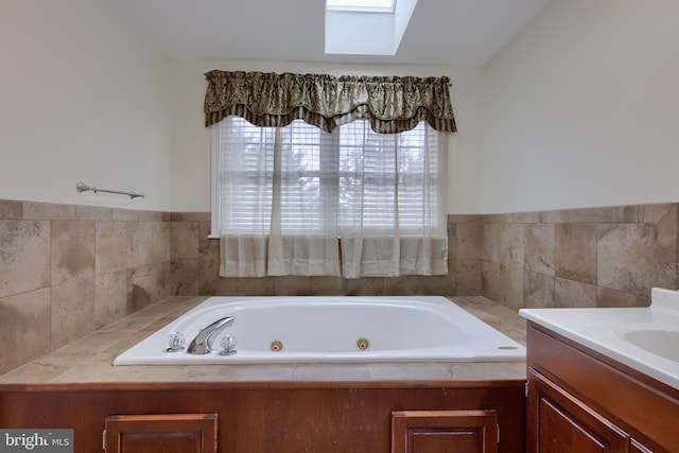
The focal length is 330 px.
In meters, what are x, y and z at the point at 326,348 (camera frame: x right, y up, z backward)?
(-0.08, -0.77, -2.09)

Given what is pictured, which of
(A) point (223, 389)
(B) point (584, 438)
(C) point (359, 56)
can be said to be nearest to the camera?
(B) point (584, 438)

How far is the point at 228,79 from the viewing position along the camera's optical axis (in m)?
2.27

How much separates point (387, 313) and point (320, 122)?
1.35 metres

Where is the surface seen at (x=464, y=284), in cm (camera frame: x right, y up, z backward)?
(91, -43, -241)

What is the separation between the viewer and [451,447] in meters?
1.11

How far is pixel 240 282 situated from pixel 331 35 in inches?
70.6

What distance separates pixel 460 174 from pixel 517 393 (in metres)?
1.62

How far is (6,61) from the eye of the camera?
115 centimetres

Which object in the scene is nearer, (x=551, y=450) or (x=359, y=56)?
(x=551, y=450)

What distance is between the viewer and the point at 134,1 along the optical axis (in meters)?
1.71

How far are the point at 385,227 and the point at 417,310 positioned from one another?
23.4 inches

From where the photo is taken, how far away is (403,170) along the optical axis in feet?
7.67

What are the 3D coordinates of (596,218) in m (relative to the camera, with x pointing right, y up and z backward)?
(1.10, 0.04, -1.41)

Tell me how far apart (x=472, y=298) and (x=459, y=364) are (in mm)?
1212

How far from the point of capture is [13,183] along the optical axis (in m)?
1.16

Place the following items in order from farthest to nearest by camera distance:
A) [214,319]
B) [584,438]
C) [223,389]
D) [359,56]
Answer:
1. [359,56]
2. [214,319]
3. [223,389]
4. [584,438]

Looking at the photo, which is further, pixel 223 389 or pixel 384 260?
pixel 384 260

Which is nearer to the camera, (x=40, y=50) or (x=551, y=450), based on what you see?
(x=551, y=450)

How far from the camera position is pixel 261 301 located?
211 centimetres

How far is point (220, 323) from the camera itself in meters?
1.48

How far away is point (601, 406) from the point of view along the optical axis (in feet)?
2.67

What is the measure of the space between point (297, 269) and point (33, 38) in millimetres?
1695
